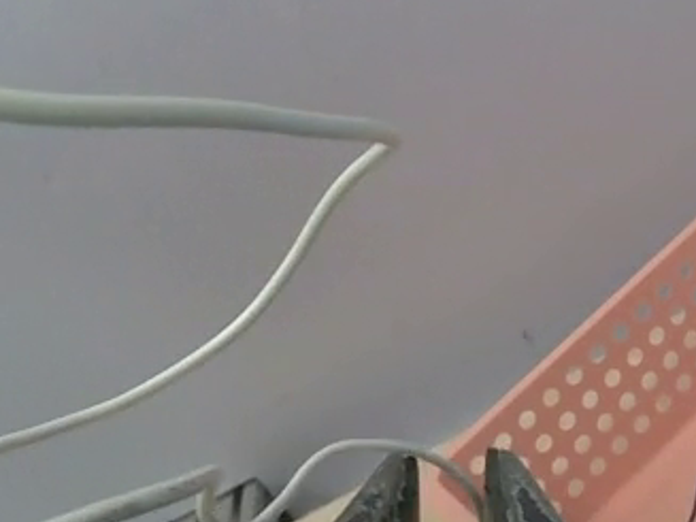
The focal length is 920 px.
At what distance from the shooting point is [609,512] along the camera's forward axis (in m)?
0.42

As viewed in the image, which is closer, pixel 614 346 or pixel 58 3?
pixel 614 346

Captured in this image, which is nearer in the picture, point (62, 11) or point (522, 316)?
point (62, 11)

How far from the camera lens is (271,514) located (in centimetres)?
60.8

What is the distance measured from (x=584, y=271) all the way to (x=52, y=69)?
0.32m

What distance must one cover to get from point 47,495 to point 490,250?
341mm

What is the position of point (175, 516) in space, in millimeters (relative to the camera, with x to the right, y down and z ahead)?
(-119, 179, 651)

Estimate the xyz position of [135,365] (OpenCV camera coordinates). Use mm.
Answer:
(-130, 66, 594)

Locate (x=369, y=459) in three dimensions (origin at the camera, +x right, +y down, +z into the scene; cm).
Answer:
(1.6, 13.5, 62.1)

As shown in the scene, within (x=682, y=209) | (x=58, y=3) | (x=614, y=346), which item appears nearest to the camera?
(x=614, y=346)

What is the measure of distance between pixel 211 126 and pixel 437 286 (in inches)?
6.37

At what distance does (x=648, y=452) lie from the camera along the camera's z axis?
0.42m

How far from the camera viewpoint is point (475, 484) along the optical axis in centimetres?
39.4

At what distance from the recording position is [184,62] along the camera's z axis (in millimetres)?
510

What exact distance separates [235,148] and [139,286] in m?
0.11

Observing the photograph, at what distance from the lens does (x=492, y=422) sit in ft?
1.29

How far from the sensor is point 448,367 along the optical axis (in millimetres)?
594

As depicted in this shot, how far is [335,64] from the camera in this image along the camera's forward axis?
510mm

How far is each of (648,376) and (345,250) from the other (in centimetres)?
20.7

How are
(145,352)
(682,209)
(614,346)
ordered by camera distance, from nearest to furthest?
(614,346) → (682,209) → (145,352)

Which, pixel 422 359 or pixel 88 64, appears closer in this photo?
pixel 88 64

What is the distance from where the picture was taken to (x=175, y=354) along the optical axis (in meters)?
0.59

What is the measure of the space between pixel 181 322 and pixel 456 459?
0.799 feet
